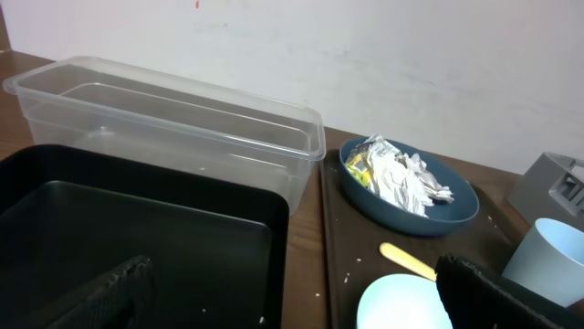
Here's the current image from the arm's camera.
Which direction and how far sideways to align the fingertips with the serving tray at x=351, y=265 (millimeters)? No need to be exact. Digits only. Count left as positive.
-62
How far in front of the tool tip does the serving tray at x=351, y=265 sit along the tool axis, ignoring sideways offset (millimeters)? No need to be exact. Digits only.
168
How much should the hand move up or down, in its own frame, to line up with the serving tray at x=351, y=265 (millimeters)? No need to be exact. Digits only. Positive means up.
-164
